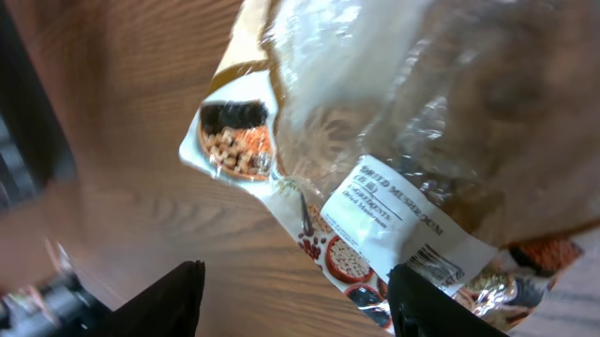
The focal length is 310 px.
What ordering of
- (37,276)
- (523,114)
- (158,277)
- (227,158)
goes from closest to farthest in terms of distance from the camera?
(523,114) → (227,158) → (158,277) → (37,276)

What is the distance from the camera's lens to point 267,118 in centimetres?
14.1

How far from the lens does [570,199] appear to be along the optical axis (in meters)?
0.094

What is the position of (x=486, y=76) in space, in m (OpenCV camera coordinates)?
(0.060, -0.029, 0.096)

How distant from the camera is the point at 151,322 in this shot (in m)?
0.065

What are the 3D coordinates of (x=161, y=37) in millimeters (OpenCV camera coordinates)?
(-82, -79, 184)

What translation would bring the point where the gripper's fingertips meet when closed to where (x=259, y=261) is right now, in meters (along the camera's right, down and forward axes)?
(-0.026, 0.030, 0.114)

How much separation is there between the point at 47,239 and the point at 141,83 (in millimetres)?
653

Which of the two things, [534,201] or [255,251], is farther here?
[255,251]

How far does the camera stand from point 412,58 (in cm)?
10.6

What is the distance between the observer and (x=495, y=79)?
95 millimetres

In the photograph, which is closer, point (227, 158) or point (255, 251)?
point (227, 158)

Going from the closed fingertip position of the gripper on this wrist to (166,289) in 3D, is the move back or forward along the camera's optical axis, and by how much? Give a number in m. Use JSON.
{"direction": "back", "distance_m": 0.022}

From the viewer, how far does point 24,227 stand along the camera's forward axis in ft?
2.108

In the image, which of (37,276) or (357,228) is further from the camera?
(37,276)

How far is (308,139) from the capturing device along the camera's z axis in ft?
0.429

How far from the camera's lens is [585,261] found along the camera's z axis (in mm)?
98

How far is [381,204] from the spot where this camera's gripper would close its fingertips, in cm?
3.6

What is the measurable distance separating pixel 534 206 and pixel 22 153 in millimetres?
429

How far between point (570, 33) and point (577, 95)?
17 mm

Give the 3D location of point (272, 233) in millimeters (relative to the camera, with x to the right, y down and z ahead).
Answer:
(-15, 41, 188)

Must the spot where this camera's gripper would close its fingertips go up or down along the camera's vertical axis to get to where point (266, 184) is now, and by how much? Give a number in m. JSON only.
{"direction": "up", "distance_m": 0.026}

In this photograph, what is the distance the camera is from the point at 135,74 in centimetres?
21.4

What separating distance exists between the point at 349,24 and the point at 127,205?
29.5 cm

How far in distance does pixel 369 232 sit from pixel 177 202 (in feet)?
0.621

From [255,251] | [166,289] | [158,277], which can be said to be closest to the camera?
[166,289]

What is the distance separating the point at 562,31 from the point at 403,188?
0.060 meters
